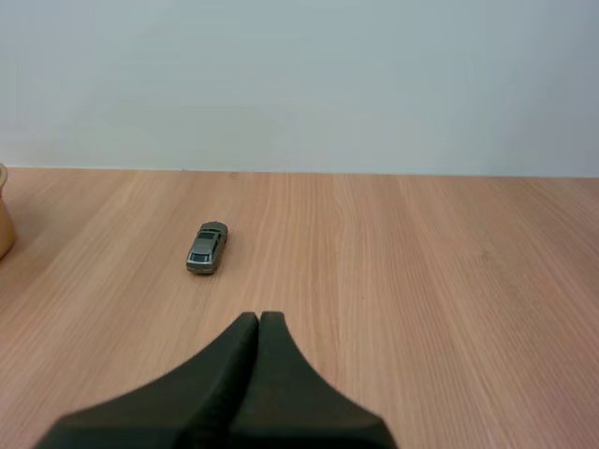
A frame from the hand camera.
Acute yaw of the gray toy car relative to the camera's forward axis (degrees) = 5
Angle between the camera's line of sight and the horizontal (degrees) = 34
